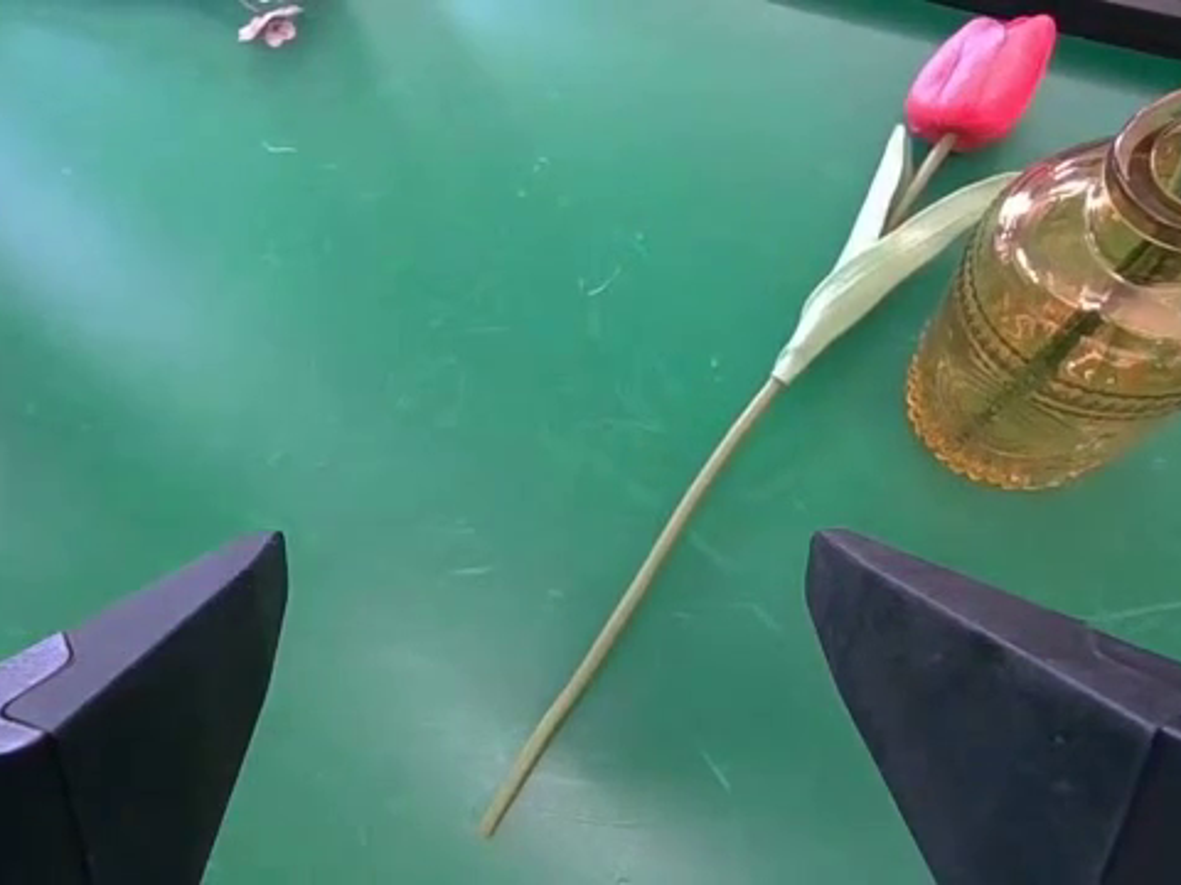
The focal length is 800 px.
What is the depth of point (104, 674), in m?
0.065
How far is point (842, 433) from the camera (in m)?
0.268
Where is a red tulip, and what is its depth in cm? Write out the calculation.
Position in the image: (978, 72)
Edges: (937, 51), (1028, 100)
Apparent size = sqrt((1028 - 937)^2 + (100 - 51)^2) = 103 px
Real size ≈ 3.5 cm
Distance = focal length * real size / apparent size = 800 * 3.5 / 103 = 27.2 cm
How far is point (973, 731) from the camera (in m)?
0.078
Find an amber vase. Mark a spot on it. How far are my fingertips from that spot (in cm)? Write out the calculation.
Where the fingertips would meet: at (570, 572), depth ≈ 10.9 cm
Amber vase: at (1073, 310), depth ≈ 17.2 cm
Forward = object depth - fingertip depth = 17.2 - 10.9 = 6.3 cm
Right of the fingertips ≈ 11.5 cm
Down from the fingertips ≈ -4.6 cm
Straight-line distance = sqrt(forward^2 + right^2 + down^2) = sqrt(6.3^2 + 11.5^2 + (-4.6)^2) = 13.9 cm
